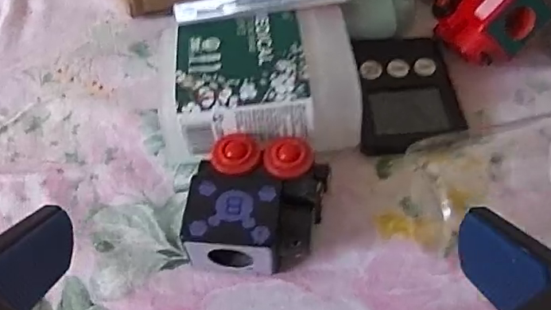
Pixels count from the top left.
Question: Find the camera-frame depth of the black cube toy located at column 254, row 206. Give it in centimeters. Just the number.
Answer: 21.2

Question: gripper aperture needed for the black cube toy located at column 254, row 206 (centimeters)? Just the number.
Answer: 5.0

